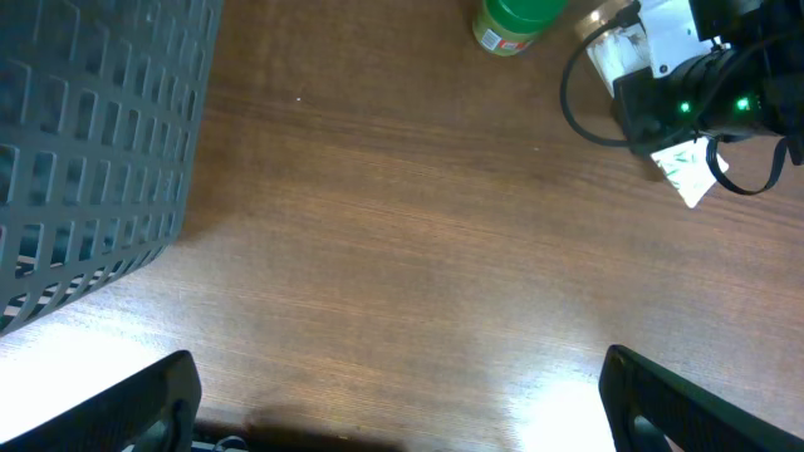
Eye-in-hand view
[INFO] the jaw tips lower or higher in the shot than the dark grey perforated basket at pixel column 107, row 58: lower
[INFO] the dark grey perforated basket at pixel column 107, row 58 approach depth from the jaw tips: 17.7 cm
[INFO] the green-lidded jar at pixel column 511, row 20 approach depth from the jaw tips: 31.6 cm
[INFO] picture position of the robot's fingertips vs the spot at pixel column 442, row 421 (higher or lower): higher
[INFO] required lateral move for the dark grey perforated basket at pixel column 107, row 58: left
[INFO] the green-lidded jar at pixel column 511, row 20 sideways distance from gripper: right: 9.1 cm
